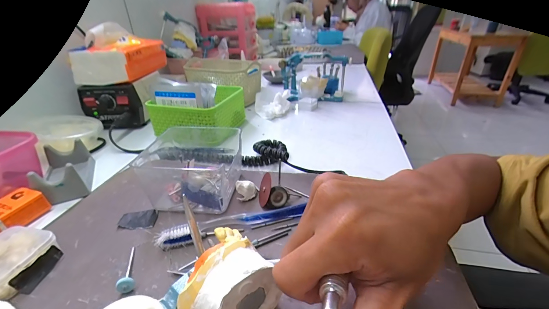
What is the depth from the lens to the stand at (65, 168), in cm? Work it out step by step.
Opposite edges: (26, 174), (94, 174)
Real size across the view ≈ 8.7 cm
Size in the image = 94 − 26 = 68 px
Focal length ≈ 260 px
Distance = focal length × real size / size in the image = 260 × 8.7 / 68 = 33.3 cm
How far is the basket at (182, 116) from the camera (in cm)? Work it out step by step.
Opposite edges: (149, 114), (244, 104)
Real size across the view ≈ 17.5 cm
Size in the image = √((244 − 149)² + (114 − 104)²) = 96 px
Distance = focal length × real size / size in the image = 260 × 17.5 / 96 = 47.4 cm
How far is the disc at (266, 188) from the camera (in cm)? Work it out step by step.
Opposite edges: (269, 172), (261, 207)
Real size across the view ≈ 4.0 cm
Size in the image = √((269 − 261)² + (207 − 172)²) = 36 px
Distance = focal length × real size / size in the image = 260 × 4.0 / 36 = 28.9 cm
